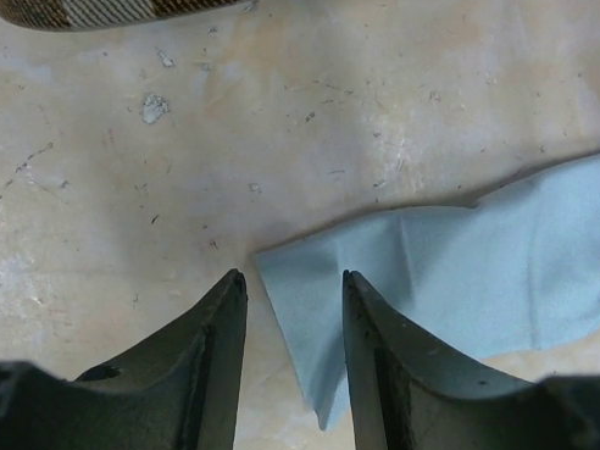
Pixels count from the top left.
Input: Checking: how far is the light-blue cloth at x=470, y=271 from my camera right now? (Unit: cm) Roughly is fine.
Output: 16 cm
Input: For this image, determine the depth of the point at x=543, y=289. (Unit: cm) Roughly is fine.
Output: 17 cm
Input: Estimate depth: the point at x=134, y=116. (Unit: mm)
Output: 143 mm
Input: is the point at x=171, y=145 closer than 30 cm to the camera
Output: yes
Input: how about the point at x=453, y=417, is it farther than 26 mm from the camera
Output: yes
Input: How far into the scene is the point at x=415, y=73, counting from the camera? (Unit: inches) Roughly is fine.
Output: 6 in
